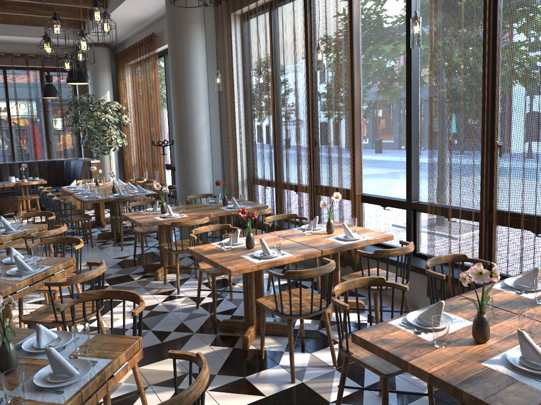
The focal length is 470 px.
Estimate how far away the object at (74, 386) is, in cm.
201.4
